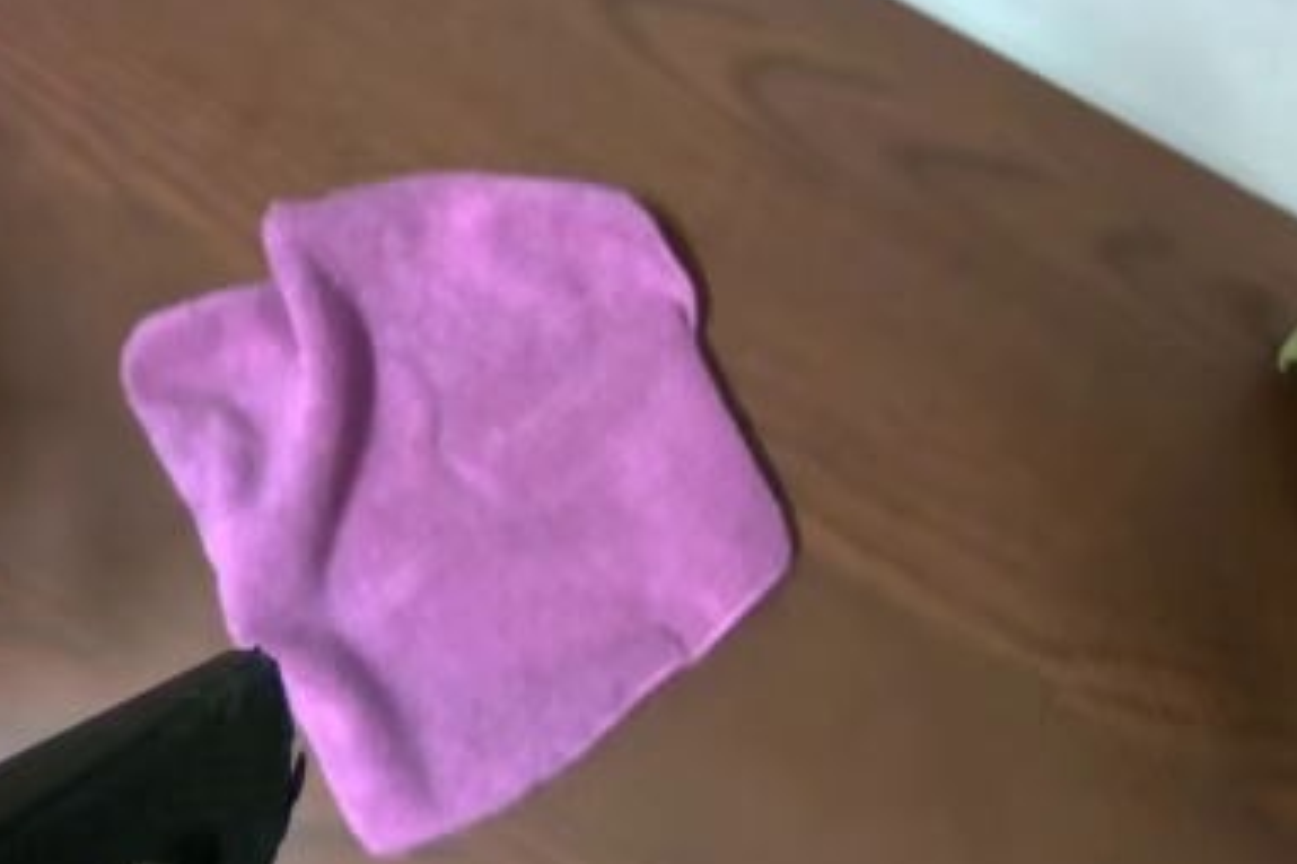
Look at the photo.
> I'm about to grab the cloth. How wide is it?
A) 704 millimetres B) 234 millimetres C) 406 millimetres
B) 234 millimetres
